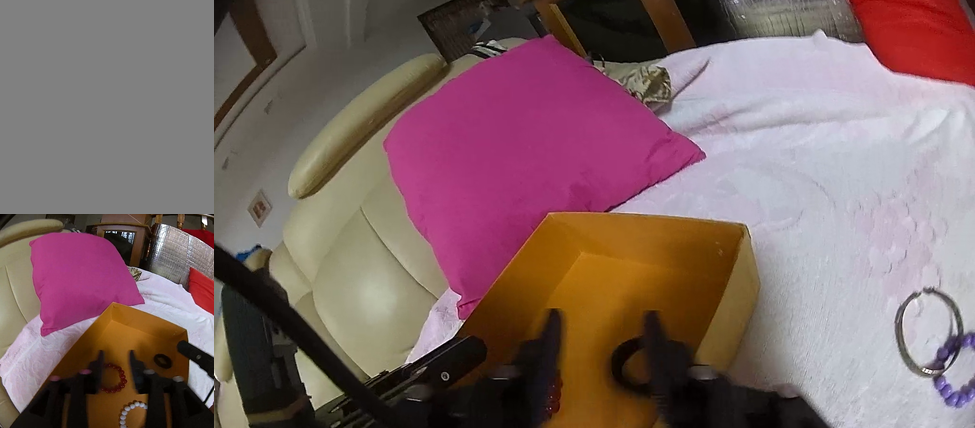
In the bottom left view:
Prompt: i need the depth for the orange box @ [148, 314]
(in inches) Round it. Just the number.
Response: 9

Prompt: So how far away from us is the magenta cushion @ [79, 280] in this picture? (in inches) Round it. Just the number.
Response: 9

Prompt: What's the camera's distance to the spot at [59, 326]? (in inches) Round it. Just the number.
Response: 10

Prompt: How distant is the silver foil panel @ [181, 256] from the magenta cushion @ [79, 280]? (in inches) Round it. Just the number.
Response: 37

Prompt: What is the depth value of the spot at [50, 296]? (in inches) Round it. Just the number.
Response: 8

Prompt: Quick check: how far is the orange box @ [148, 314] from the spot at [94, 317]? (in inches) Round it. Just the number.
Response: 6

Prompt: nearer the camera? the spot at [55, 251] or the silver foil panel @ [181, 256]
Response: spot at [55, 251]

